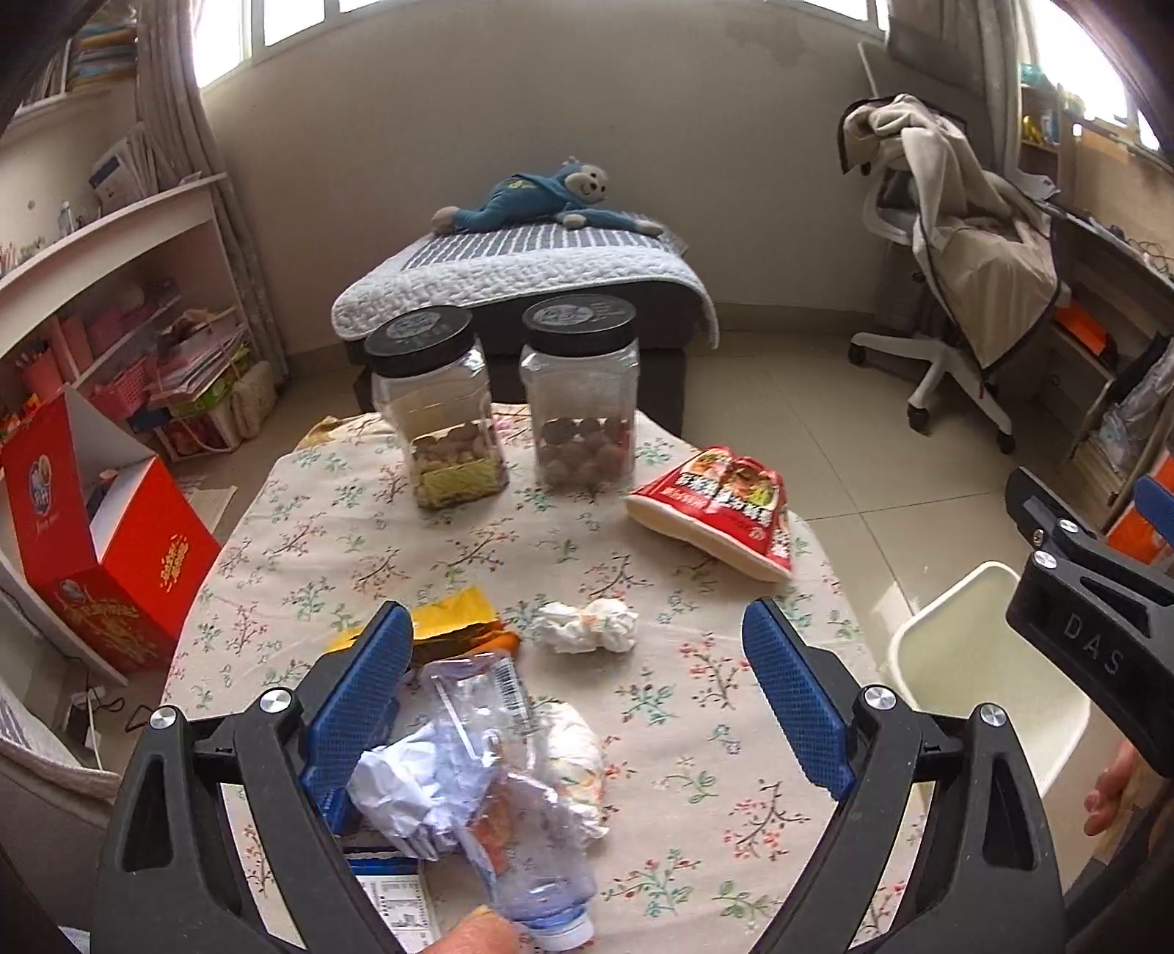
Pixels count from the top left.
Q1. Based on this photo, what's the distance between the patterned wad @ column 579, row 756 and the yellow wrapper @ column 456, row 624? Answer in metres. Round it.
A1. 0.12 m.

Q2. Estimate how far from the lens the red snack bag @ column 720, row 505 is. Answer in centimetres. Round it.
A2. 33 cm.

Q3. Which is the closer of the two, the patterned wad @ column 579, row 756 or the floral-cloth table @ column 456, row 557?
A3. The patterned wad.

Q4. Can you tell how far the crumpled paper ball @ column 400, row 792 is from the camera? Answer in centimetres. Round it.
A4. 17 cm.

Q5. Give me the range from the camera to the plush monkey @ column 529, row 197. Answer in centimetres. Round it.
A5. 76 cm.

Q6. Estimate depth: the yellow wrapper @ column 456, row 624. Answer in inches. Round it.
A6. 11 in.

